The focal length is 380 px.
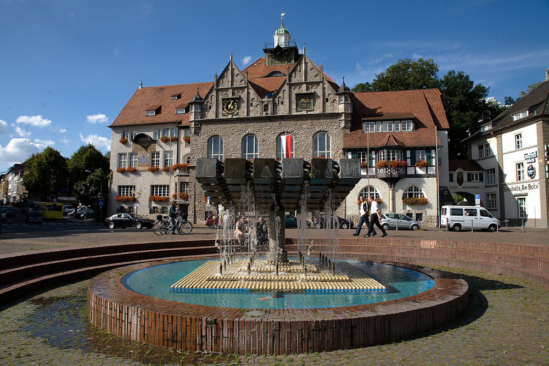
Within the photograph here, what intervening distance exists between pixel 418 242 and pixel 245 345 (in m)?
10.5

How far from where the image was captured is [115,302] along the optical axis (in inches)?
201

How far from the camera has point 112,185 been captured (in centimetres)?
4722

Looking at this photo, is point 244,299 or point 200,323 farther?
point 244,299

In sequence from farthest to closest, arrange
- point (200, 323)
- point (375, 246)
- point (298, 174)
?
point (375, 246), point (298, 174), point (200, 323)

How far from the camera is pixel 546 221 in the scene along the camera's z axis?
3472 centimetres

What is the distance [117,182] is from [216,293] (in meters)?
44.0

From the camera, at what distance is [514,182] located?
130 feet

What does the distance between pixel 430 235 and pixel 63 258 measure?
17.4m

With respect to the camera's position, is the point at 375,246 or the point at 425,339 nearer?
the point at 425,339

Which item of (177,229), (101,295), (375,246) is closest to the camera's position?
(101,295)

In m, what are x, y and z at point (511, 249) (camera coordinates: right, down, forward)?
(7.11, 2.01, 11.32)

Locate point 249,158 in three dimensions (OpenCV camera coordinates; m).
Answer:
(-2.75, -2.72, 41.50)

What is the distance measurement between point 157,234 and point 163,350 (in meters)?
16.3

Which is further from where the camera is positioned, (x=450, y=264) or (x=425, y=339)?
(x=450, y=264)

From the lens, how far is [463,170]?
45469 mm

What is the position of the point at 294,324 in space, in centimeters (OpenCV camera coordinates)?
(23, 163, 437)

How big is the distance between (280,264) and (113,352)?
4.86 metres

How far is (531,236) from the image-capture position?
66.5 feet

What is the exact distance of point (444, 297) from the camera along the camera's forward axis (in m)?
5.76

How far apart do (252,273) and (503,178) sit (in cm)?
4207

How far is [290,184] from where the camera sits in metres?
7.24

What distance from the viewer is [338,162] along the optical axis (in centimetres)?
719
